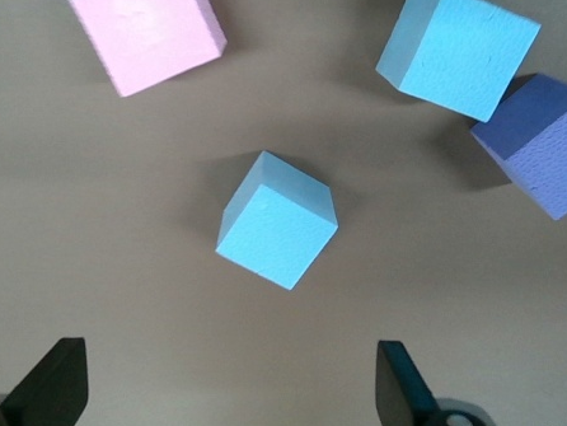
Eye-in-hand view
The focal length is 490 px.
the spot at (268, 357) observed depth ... 45.6 centimeters
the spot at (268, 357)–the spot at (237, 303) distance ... 6.7 centimeters
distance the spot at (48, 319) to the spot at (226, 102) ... 25.2 centimeters
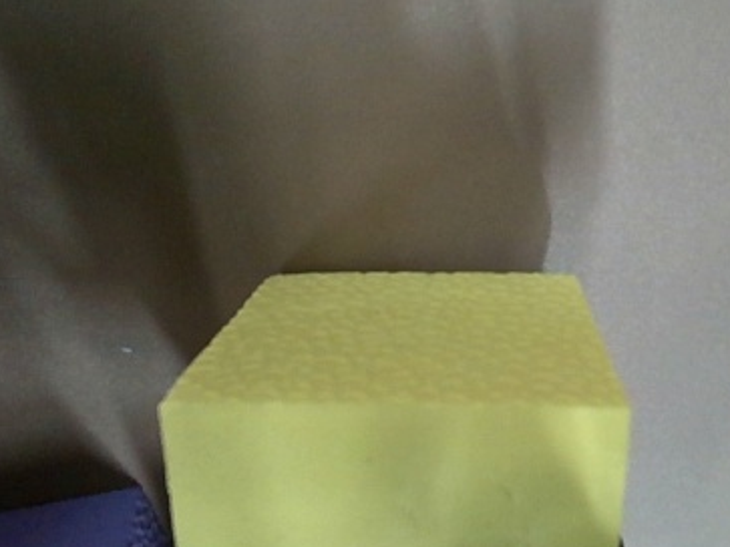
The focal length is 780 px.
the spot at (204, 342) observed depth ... 16.8 centimeters
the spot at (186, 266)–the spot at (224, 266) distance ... 0.7 centimeters
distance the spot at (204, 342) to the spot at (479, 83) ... 7.8 centimeters
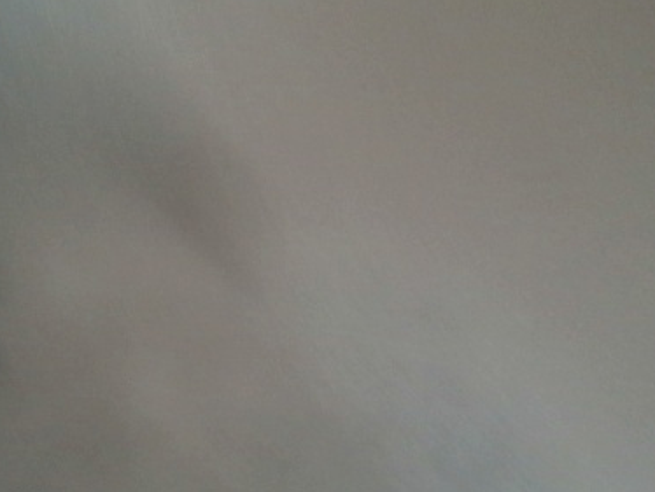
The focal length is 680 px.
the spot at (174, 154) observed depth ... 25.2 centimeters
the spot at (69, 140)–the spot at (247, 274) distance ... 8.2 centimeters
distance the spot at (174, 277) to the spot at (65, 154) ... 6.0 centimeters
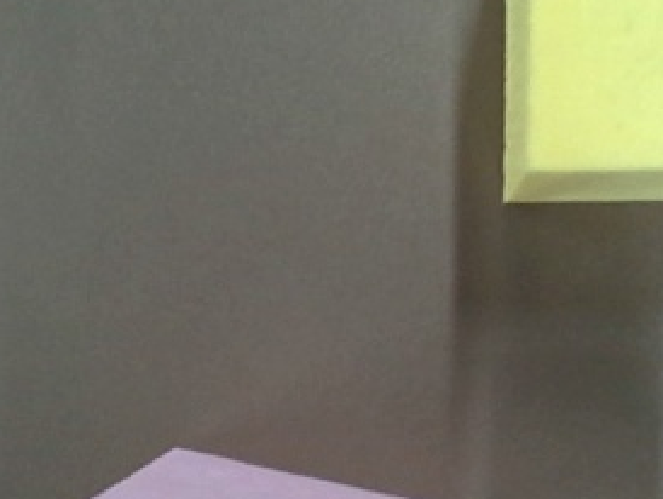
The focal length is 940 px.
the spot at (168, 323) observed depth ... 19.6 centimeters
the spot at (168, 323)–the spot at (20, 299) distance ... 3.3 centimeters
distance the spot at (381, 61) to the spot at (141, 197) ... 5.6 centimeters
